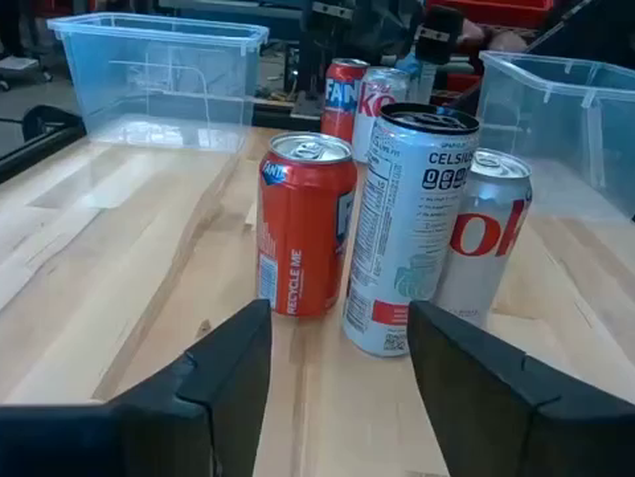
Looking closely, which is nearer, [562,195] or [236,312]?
[236,312]

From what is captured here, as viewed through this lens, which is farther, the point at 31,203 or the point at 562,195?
the point at 562,195

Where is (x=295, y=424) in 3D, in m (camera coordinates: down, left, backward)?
(0.105, 0.012, -0.239)

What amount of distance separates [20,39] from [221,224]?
5216 mm

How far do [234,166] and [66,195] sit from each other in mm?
198

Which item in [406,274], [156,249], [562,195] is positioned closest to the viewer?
[406,274]

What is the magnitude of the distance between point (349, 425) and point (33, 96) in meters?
4.409

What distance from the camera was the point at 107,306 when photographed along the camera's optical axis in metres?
0.306

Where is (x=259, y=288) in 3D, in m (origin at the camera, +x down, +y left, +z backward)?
(0.036, 0.042, -0.313)

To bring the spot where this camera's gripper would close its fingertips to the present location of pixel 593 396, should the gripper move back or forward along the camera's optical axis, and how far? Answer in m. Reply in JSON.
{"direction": "back", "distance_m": 0.048}

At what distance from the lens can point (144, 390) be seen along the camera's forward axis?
2.39 inches

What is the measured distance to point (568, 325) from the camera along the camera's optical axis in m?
0.338

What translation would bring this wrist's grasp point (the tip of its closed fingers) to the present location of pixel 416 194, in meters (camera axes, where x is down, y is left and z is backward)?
(-0.043, -0.045, -0.118)

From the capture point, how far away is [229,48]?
0.525 meters

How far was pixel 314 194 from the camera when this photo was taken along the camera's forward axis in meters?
0.260

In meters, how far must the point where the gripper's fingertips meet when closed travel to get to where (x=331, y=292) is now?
0.202

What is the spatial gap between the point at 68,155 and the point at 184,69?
0.184 metres

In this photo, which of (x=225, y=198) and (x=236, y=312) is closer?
(x=236, y=312)

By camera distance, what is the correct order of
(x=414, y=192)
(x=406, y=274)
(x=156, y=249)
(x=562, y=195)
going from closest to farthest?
(x=414, y=192) < (x=406, y=274) < (x=156, y=249) < (x=562, y=195)

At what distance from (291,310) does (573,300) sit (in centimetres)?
24.4

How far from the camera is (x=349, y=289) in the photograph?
0.947 ft

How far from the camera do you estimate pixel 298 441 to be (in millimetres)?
231

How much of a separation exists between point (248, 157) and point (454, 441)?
0.536 metres

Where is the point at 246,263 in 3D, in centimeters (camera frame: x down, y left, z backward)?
(2.1, 6.1, -36.8)

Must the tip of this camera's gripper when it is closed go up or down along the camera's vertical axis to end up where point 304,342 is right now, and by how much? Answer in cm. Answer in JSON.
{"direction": "down", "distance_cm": 5.2}

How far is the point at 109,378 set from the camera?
0.828 ft

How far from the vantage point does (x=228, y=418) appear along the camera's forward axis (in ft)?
0.213
